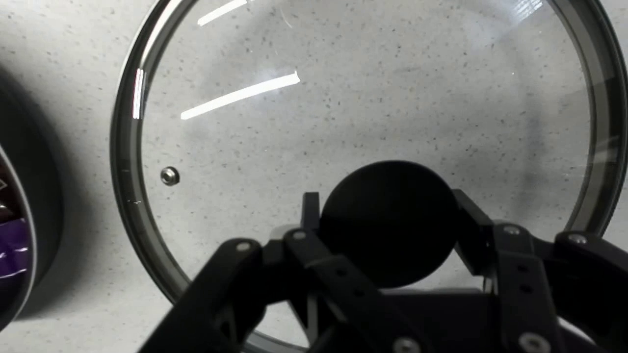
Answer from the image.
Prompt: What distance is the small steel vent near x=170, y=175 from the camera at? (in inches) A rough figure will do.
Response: 11 in.

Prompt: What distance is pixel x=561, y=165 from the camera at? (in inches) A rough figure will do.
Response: 11 in.

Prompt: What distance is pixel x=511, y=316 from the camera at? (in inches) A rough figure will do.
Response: 3 in.

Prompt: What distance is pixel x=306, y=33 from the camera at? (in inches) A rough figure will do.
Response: 10 in.

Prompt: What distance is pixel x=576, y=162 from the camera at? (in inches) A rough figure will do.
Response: 11 in.

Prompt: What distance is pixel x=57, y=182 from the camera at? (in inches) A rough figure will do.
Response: 11 in.

